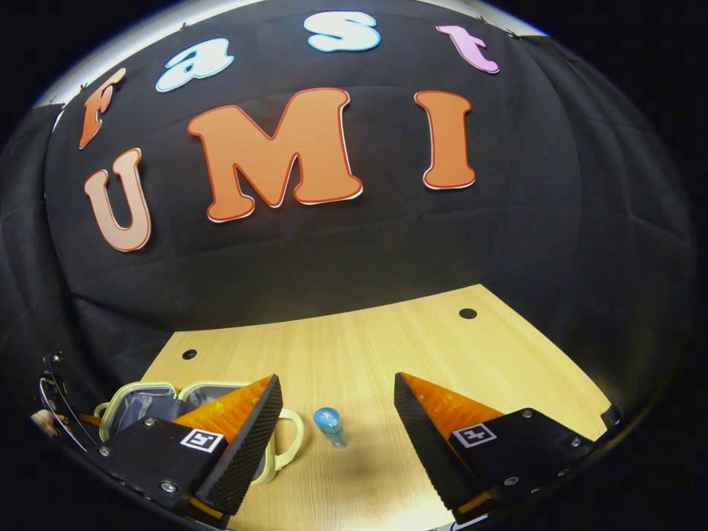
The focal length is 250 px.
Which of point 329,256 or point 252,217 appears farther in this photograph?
point 329,256

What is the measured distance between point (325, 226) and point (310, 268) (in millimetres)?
137

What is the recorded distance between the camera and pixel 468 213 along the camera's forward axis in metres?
0.628

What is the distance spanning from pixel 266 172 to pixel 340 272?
0.348 metres

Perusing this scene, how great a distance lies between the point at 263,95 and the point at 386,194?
1.307 ft

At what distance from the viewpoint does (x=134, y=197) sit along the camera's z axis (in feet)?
1.399

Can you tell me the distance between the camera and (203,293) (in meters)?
0.619

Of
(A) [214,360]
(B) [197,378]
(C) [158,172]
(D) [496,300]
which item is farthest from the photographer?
(D) [496,300]

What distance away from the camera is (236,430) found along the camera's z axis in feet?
0.243

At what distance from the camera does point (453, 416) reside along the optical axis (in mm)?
88

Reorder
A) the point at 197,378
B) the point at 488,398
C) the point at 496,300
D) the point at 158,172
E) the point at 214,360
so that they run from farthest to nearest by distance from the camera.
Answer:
the point at 496,300
the point at 214,360
the point at 197,378
the point at 158,172
the point at 488,398

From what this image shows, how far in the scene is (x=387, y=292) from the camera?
2.376 ft

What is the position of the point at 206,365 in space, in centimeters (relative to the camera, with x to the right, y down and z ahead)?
(-41.3, 32.3, 55.2)

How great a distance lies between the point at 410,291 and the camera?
29.01 inches

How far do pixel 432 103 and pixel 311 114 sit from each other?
0.974 feet

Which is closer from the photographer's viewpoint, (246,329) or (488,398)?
(488,398)

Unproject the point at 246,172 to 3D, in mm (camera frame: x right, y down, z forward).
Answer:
(-234, -241, 475)

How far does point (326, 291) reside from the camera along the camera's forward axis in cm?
68.7

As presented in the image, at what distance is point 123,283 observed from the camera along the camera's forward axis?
535 millimetres

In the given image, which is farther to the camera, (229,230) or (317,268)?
(317,268)

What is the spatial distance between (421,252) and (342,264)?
0.739ft

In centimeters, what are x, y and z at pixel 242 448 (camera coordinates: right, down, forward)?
(-4.2, 8.3, 6.4)

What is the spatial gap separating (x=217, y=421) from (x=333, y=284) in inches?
23.68
